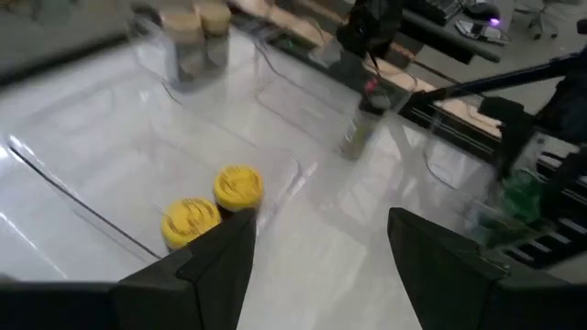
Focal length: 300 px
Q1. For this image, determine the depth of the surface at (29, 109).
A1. It's 0.430 m away.

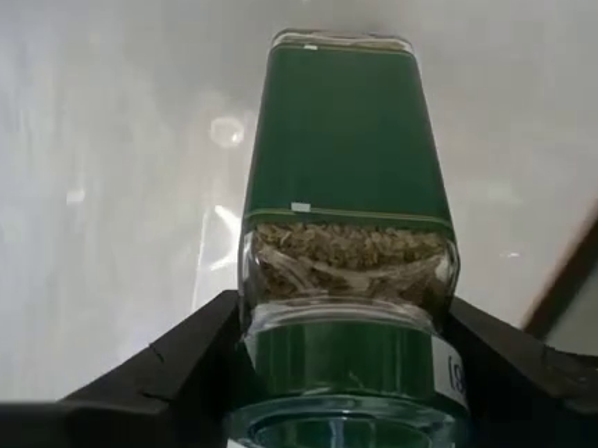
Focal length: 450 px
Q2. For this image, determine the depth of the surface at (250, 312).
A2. It's 0.081 m away.

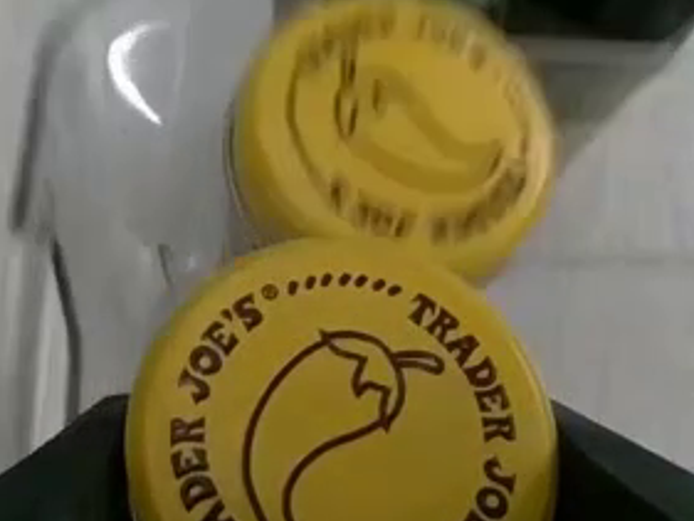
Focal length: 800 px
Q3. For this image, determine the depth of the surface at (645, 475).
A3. It's 0.084 m away.

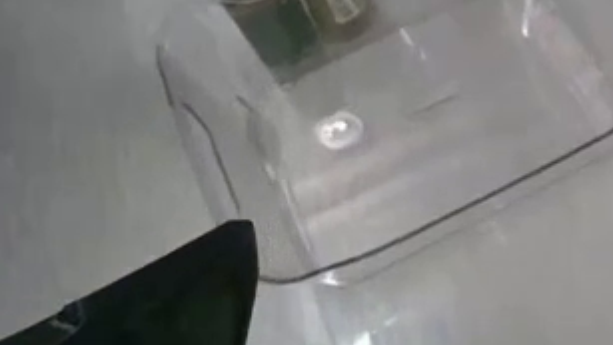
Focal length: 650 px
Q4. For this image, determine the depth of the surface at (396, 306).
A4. It's 0.397 m away.

